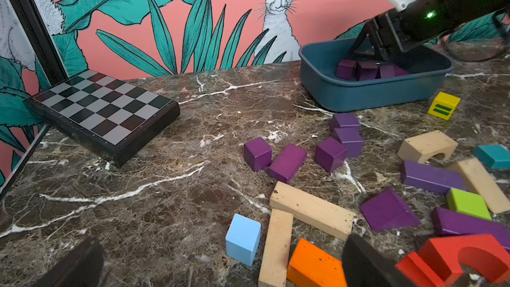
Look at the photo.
Input: Measure how far the orange block at (316, 272) is from the gripper's fingertips.
Output: 17.0 cm
Input: I want to know how far the light blue cube at (243, 237) is from the camera.
Output: 24.3 cm
Input: How far into the scene is the purple cube at (257, 150), counting from the camera?
Output: 33.8 cm
Input: Looking at this frame, should the TCP go left to align with the light blue cube at (243, 237)?
Output: no
Input: In order to align with the purple cube at (257, 150), should the arm translate left or right?
Output: right
